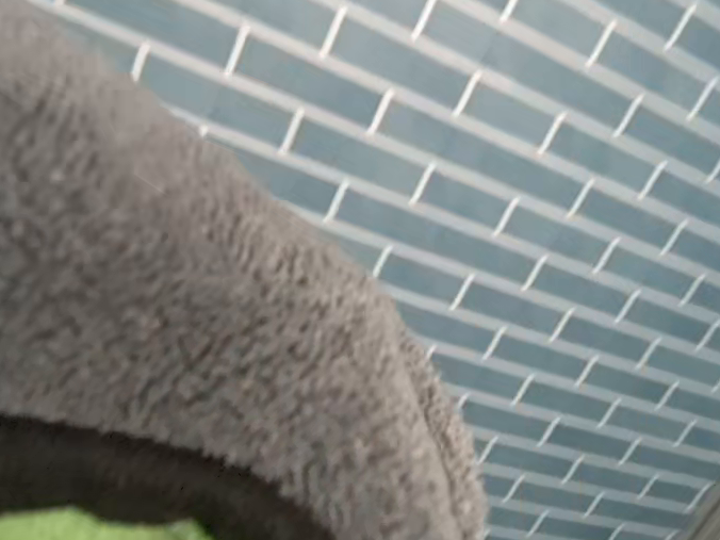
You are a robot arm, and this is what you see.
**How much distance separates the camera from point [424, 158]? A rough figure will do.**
~61 cm

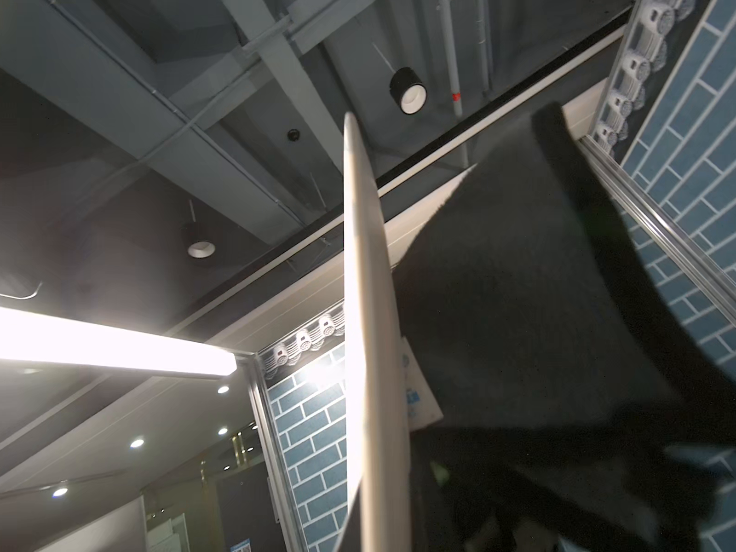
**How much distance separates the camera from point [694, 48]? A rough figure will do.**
~42 cm

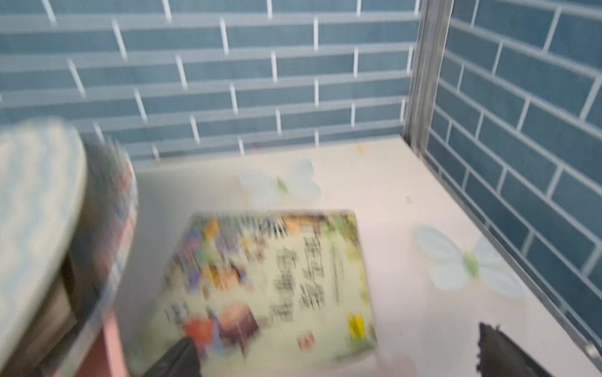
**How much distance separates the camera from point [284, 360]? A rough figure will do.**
~24 cm

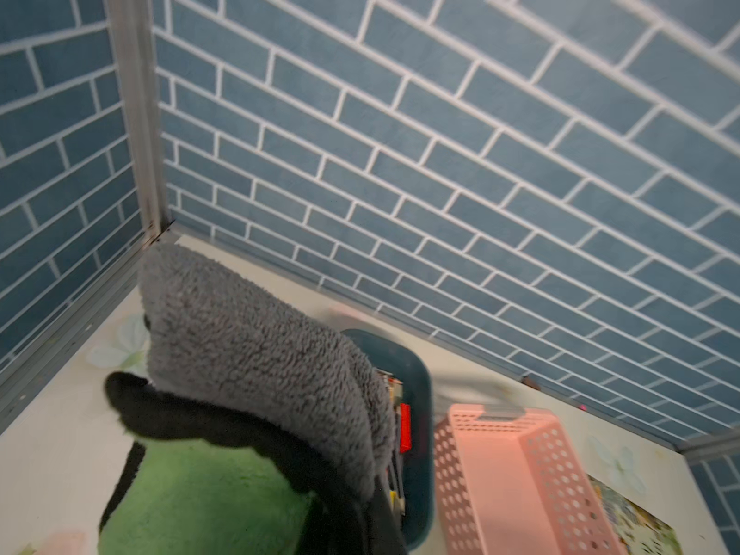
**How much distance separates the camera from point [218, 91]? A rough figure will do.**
~38 cm

